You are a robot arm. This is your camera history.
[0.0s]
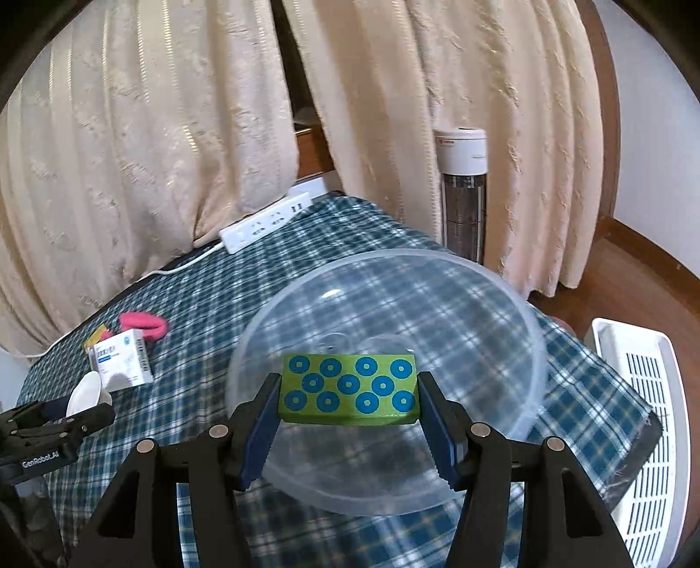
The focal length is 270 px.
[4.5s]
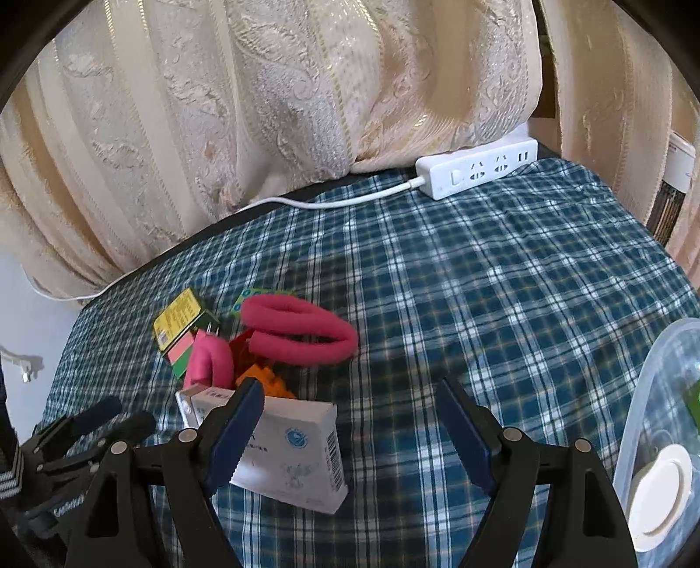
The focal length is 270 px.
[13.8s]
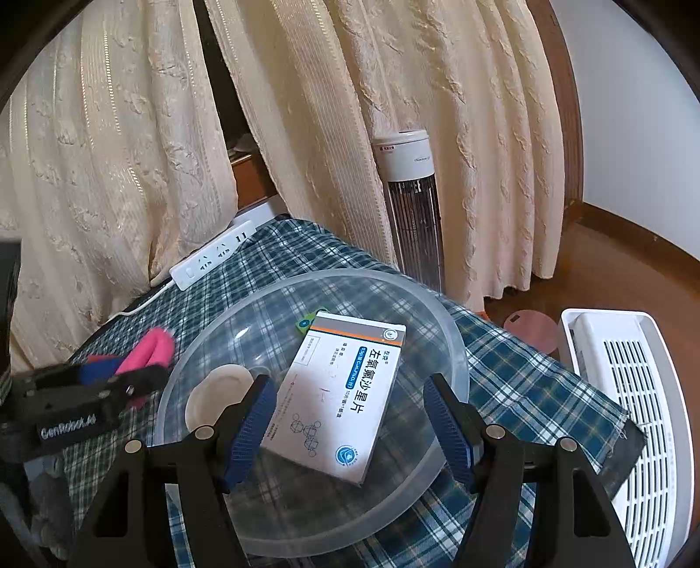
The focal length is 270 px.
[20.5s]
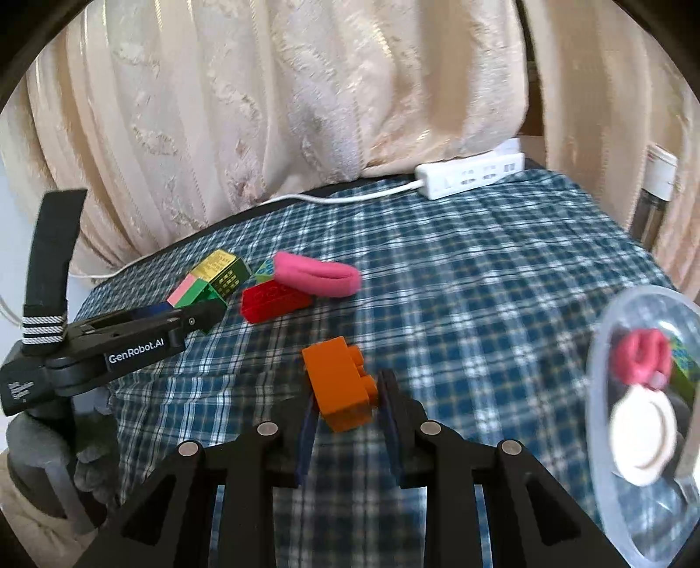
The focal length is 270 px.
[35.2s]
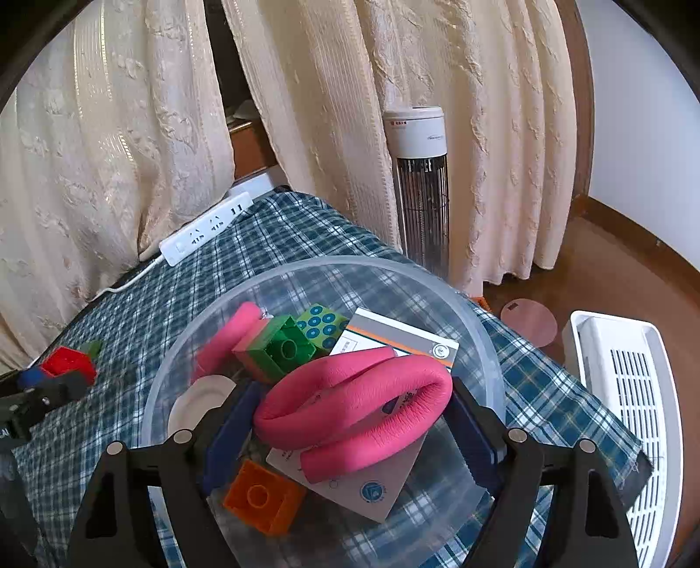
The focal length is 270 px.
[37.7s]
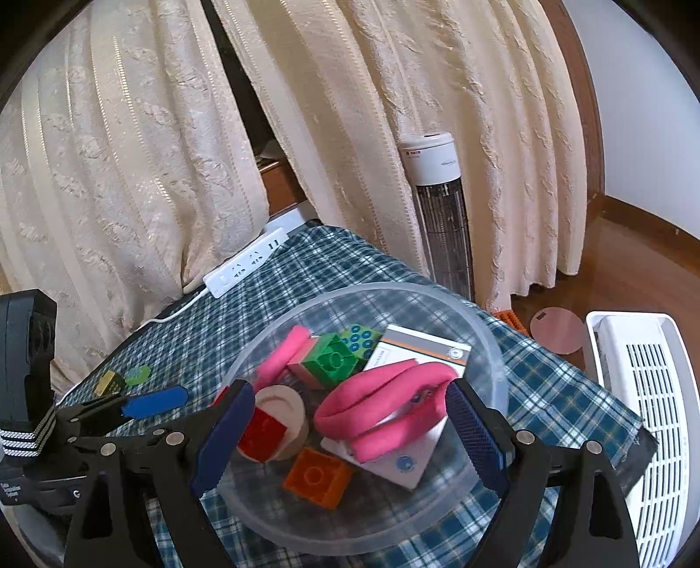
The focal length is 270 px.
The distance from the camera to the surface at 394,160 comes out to 0.429 m.
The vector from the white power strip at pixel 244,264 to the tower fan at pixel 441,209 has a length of 0.422 m.
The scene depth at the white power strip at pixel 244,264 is 0.467 m.
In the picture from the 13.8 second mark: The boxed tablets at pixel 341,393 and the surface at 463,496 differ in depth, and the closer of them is the surface at 463,496.
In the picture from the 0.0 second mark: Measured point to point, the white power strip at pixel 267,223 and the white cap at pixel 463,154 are 0.405 m apart.
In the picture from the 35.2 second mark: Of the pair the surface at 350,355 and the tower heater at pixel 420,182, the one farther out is the tower heater at pixel 420,182.
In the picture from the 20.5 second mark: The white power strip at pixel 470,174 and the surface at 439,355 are 0.272 m apart.
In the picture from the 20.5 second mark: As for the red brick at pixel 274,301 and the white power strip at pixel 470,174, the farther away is the white power strip.
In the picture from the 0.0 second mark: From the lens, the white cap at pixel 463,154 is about 0.440 m away.
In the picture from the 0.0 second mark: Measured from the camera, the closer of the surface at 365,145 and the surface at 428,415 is the surface at 428,415.
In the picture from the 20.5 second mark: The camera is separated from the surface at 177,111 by 0.287 m.
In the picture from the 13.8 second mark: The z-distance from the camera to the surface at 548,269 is 1.077 m.
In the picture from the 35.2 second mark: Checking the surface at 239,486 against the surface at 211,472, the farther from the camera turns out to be the surface at 239,486.
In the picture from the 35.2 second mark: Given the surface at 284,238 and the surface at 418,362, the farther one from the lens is the surface at 284,238.
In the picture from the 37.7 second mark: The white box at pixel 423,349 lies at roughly 0.176 m from the camera.
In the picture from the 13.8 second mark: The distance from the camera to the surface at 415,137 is 0.437 m.
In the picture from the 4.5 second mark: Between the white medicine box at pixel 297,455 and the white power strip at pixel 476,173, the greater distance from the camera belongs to the white power strip.
